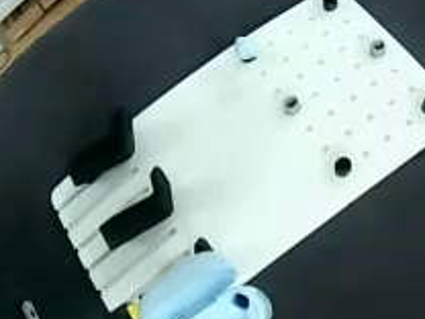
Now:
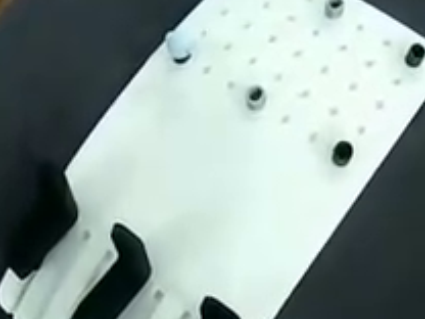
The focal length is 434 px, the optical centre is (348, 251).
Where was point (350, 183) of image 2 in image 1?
[343, 192]
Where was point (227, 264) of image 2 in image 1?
[228, 225]
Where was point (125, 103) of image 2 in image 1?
[195, 80]
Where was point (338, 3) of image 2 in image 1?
[380, 46]
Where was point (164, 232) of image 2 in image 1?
[192, 186]
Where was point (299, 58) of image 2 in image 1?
[336, 83]
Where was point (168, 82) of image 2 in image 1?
[231, 75]
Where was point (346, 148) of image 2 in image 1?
[346, 163]
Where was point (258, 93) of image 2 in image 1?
[294, 102]
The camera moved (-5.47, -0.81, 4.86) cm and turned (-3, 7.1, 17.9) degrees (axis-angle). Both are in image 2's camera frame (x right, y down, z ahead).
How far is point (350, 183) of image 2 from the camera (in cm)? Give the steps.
Match in image 1: (343, 192)
Lens distortion: small
With the camera's turn undone = (343, 192) rotated by (3, -7.1, -17.9) degrees = (268, 181)
Parallax in x = 268 − 350 = -82 px
Pixels from centre = 268 − 348 = -80 px
Depth = (focal length × move right − pixels from centre × move ahead) ÷ parallax = (434 × (-5.47) − (-80) × 4.86) ÷ (-82) = (-2373.98 − (-388.8)) ÷ (-82) = -1985.18 ÷ (-82) = 24.2 cm
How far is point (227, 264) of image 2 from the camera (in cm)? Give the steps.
Match in image 1: (228, 225)
Lens distortion: small
With the camera's turn undone = (228, 225) rotated by (3, -7.1, -17.9) degrees = (162, 249)
Parallax in x = 162 − 227 = -65 px
Pixels from centre = 162 − 348 = -186 px
Depth = (focal length × move right − pixels from centre × move ahead) ÷ parallax = (434 × (-5.47) − (-186) × 4.86) ÷ (-65) = (-2373.98 − (-903.96)) ÷ (-65) = -1470.02 ÷ (-65) = 22.6 cm
